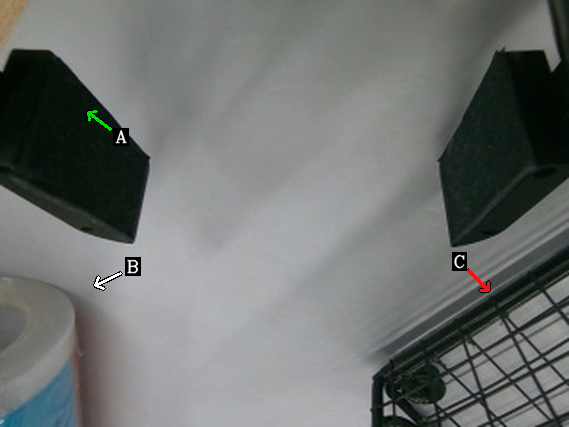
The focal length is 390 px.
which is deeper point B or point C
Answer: point B
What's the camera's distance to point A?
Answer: ~8.5 centimeters
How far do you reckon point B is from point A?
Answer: ~8.4 centimeters
